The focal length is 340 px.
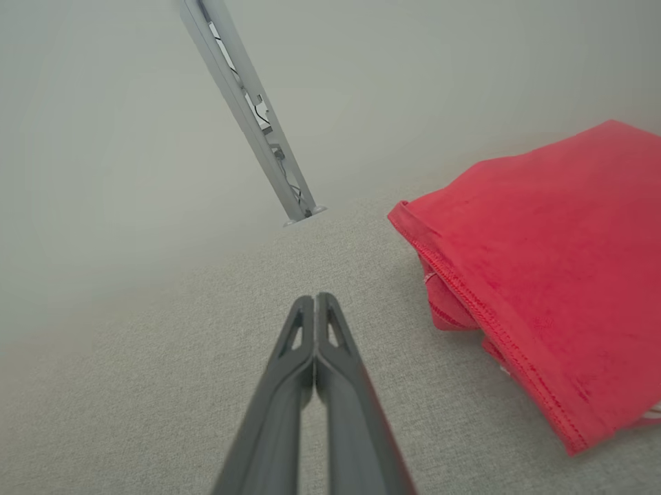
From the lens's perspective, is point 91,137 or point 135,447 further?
point 91,137

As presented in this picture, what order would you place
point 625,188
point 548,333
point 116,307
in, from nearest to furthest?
1. point 548,333
2. point 625,188
3. point 116,307

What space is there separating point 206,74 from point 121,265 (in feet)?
1.607

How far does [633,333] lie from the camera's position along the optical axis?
15.7cm

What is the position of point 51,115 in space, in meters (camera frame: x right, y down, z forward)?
(-0.546, -0.260, 0.637)

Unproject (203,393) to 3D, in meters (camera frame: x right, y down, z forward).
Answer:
(-0.107, 0.122, 0.270)

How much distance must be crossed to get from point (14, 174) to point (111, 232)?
8.49 inches

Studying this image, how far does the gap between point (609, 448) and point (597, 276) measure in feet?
0.281

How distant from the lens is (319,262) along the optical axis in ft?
1.198

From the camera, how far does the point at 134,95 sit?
64.3 cm

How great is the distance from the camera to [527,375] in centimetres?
15.3

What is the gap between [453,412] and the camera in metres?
0.196

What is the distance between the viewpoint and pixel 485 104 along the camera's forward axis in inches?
28.43

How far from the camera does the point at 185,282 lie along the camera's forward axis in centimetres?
45.9

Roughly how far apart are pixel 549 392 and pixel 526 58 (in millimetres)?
741

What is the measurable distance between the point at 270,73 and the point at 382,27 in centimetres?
21.9

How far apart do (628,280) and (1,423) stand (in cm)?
60.8

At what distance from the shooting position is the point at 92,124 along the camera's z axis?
0.656 meters

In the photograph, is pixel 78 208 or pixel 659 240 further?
pixel 78 208

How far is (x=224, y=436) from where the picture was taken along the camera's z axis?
0.760 feet

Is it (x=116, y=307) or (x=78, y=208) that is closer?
(x=116, y=307)

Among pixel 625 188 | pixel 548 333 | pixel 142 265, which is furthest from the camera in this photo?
pixel 142 265

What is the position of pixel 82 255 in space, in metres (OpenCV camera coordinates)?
(-0.598, 0.017, 0.775)
